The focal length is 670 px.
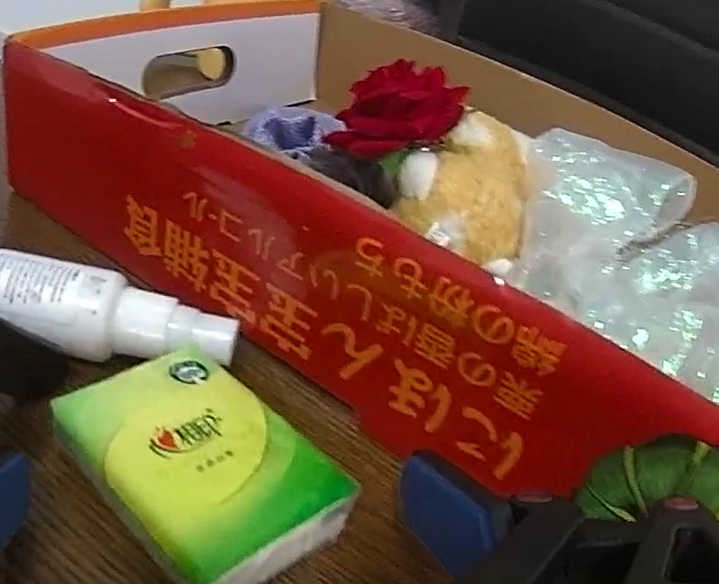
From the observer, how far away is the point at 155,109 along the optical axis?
0.196m

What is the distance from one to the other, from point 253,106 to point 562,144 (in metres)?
0.195

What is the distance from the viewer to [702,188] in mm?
322

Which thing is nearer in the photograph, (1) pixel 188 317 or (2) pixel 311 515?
(2) pixel 311 515

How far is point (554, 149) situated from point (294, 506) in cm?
19.2

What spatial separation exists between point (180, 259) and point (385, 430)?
8.8 cm

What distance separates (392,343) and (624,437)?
6.7cm

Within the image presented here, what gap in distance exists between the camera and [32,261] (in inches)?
7.30

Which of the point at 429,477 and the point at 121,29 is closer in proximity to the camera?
the point at 429,477

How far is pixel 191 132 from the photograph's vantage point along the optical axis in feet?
0.625

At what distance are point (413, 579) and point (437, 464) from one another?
0.055 m

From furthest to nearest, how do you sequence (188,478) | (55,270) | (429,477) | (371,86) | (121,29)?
(121,29) > (371,86) > (55,270) > (188,478) > (429,477)

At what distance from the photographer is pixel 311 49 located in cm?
41.1

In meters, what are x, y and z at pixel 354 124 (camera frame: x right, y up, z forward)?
(-0.001, 0.064, 0.254)

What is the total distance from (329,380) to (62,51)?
187 millimetres

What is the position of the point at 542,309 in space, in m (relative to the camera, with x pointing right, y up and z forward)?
(0.043, -0.004, 0.152)

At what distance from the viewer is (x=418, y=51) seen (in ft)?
1.257

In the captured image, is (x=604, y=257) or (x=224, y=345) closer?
(x=224, y=345)

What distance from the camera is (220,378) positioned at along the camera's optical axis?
0.584 ft

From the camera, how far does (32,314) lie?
0.584ft

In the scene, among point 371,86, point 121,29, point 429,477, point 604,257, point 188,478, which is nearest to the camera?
point 429,477

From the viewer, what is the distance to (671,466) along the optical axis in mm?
144

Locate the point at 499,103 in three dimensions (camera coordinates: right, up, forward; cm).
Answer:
(8.3, 10.6, 36.9)
